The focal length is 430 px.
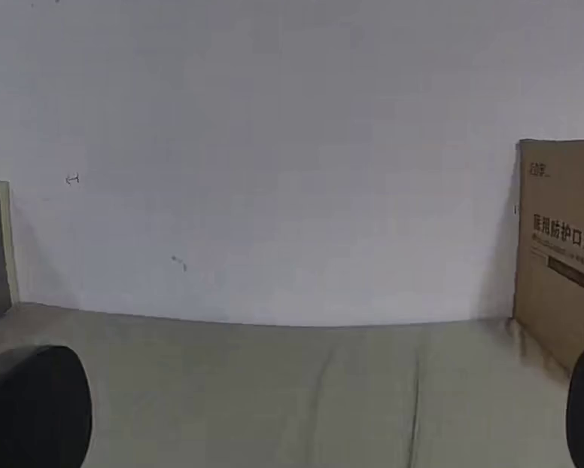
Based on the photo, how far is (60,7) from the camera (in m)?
1.062

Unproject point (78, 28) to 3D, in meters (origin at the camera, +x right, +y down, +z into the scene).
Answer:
(-0.651, -0.577, 1.070)

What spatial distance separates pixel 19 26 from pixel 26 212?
593 mm

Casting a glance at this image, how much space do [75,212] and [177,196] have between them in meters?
0.338

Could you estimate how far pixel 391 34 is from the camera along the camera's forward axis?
3.275 feet

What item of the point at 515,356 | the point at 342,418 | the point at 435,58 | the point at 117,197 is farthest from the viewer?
the point at 117,197

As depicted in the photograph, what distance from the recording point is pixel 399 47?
39.52 inches

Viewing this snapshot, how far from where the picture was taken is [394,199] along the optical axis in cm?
108.8

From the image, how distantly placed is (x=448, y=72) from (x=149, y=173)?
2.805ft

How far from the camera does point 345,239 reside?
1.120m

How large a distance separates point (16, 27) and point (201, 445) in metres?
1.299

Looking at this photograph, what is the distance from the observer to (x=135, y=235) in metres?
1.174

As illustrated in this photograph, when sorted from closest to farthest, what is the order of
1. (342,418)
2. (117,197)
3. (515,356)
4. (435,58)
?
(342,418) → (515,356) → (435,58) → (117,197)

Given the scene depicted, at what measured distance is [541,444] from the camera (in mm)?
573

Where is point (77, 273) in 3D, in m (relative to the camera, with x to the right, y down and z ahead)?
(-0.654, 0.143, 1.217)

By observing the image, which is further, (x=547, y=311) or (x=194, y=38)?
(x=194, y=38)

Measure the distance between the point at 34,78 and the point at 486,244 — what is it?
1.421 m

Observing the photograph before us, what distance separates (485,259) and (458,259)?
7.7 cm

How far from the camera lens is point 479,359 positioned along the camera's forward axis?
893mm

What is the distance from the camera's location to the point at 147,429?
68.1 centimetres

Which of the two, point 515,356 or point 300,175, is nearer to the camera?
point 515,356

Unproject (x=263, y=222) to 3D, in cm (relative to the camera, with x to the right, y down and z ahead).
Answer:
(-7.7, -2.9, 113.1)
